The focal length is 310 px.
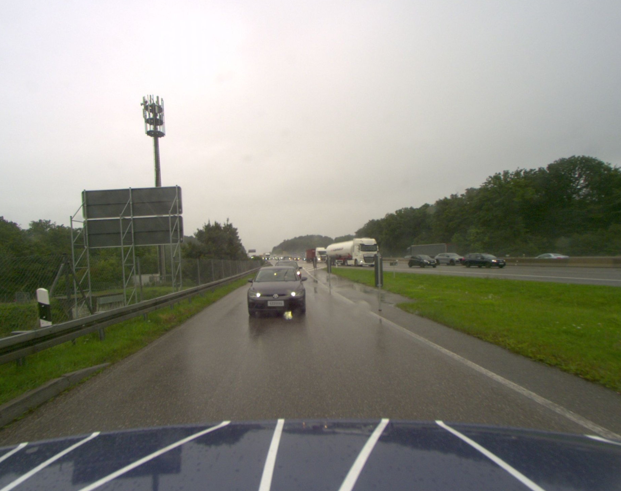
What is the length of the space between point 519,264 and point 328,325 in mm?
37205

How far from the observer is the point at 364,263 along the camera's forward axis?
43.0 m

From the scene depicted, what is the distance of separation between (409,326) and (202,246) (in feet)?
101

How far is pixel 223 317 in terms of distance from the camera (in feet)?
31.2

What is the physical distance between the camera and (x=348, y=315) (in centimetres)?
931

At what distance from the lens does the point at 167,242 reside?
524 inches

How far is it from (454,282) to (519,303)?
237 inches

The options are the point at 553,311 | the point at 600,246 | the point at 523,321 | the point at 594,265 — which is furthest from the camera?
the point at 600,246

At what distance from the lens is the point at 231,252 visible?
115 feet

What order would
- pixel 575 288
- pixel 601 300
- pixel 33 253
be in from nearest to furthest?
pixel 601 300 < pixel 575 288 < pixel 33 253

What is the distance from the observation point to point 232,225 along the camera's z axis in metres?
38.6

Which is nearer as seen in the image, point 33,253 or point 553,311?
point 553,311

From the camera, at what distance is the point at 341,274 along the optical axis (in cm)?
2856

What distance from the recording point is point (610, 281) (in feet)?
50.0

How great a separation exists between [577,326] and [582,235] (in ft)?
309

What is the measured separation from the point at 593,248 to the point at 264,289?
9432 cm

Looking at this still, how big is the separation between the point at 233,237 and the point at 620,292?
105ft

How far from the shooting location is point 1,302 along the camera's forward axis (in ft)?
13.2

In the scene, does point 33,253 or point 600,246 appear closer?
point 33,253

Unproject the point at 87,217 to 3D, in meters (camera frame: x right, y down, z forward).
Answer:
(-10.03, -1.25, 12.99)

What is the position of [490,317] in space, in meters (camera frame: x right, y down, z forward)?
(4.40, 1.82, 8.06)

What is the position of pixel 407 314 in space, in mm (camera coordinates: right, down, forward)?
(2755, 2037, 9223)

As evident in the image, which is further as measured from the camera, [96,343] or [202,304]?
[202,304]
